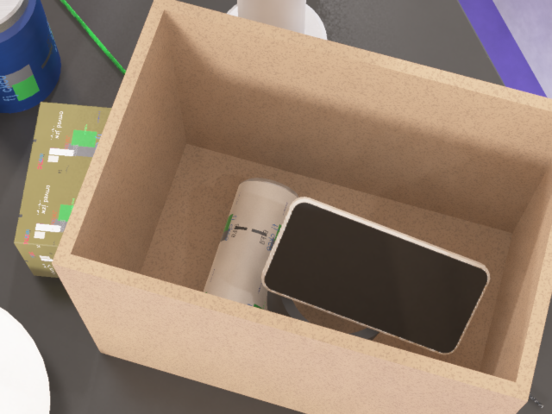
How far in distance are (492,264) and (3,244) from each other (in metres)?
0.400

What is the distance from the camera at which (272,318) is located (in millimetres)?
711

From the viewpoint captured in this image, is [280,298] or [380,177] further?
[380,177]

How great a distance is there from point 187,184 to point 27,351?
19.2cm

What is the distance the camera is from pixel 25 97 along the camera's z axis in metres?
0.982

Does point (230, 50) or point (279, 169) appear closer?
point (230, 50)

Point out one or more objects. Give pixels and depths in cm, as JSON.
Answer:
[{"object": "phone", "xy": [374, 276], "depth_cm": 83.6}]

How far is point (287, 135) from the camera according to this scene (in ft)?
3.010

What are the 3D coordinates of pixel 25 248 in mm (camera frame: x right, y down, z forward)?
(-190, 32, 889)

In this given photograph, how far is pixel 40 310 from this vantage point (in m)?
0.941

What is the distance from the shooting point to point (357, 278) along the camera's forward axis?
0.836 meters

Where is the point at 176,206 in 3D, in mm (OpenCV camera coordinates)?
(-83, 0, 971)

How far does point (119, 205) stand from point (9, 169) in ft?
0.679

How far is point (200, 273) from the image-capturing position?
950 millimetres

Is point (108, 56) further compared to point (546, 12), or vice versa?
point (546, 12)

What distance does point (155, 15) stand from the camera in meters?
0.789

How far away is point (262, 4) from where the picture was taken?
0.891m

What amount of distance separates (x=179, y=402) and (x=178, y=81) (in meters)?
0.249
